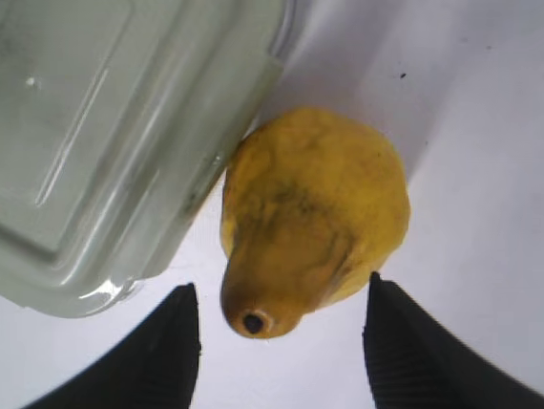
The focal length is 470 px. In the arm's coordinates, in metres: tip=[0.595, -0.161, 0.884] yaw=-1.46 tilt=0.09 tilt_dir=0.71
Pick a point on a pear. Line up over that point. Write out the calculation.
Pear: pixel (313, 225)
Going straight down, the gripper lands at: (282, 305)
Error right in the image ~ 0.009 m
Error up in the image ~ 0.015 m
Image right, in the arm's axes = (cos(yaw), sin(yaw)) = (cos(-1.46), sin(-1.46)) = (0.111, -0.994)
Image up, in the arm's axes = (-sin(yaw), cos(yaw)) = (0.994, 0.111)
Move = error right * image right + error up * image up = 0.009 * (0.111, -0.994) + 0.015 * (0.994, 0.111) = (0.016, -0.007) m
New position = tip + move = (0.595, -0.161) + (0.016, -0.007) = (0.611, -0.168) m
Distance to move = sqrt(0.016**2 + (-0.007)**2) = 0.017 m
Lined up to begin with (within 0.02 m)? 0.017 < 0.02, so yes
